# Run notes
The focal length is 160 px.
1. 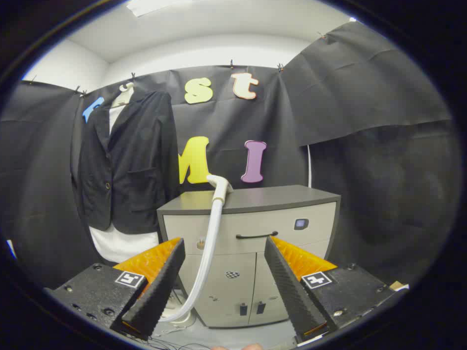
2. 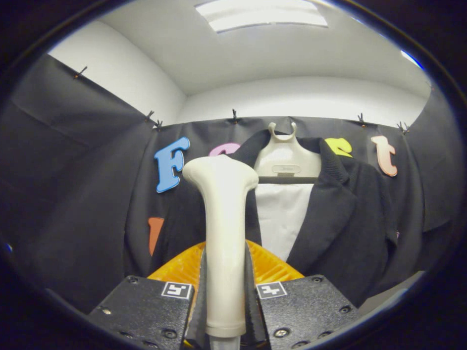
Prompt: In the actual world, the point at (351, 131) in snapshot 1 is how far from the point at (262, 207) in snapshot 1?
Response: 59.7 cm

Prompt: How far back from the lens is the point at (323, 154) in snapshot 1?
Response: 88.3 cm

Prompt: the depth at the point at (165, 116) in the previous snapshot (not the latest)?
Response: 52.7 cm

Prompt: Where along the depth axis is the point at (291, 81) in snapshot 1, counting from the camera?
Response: 90.2 cm

